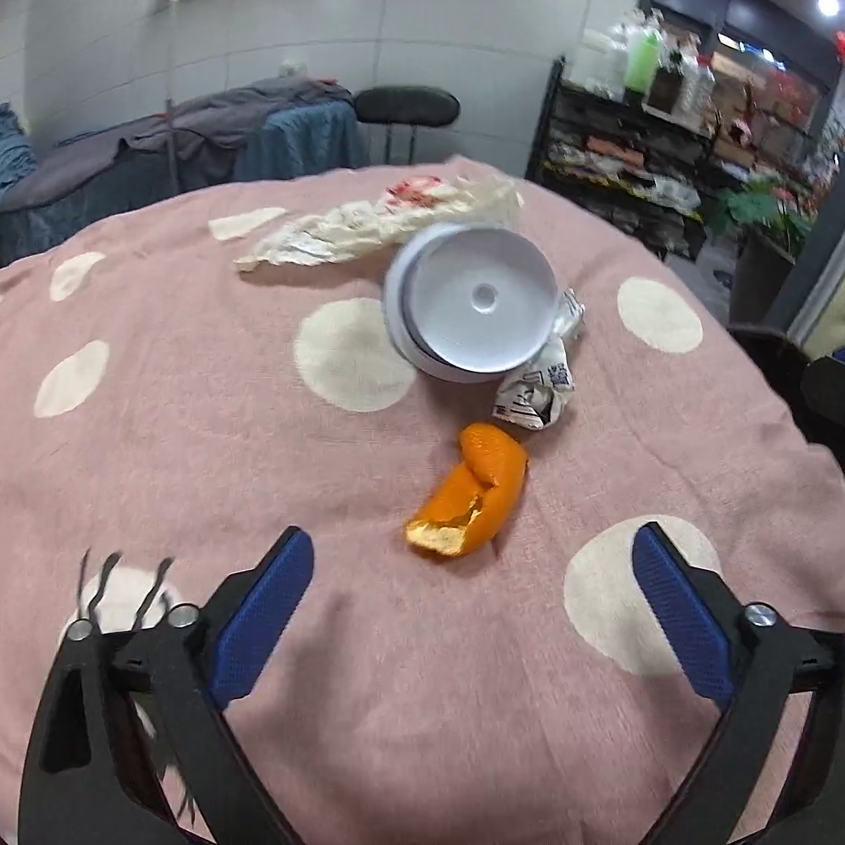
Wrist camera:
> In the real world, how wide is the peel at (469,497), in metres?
0.033m.
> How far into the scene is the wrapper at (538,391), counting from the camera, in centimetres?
20.6cm.
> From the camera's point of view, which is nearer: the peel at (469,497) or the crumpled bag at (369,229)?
The peel.
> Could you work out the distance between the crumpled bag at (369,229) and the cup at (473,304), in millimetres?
104mm.
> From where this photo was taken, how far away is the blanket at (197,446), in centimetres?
15.8cm.
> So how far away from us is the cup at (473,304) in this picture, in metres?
0.175m.
